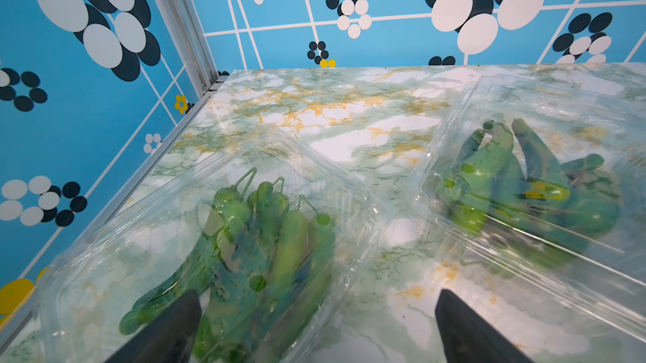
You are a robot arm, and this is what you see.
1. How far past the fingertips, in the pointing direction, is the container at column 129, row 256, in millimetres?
92 mm.
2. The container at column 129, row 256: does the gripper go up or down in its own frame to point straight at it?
Down.
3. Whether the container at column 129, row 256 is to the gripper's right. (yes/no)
No.
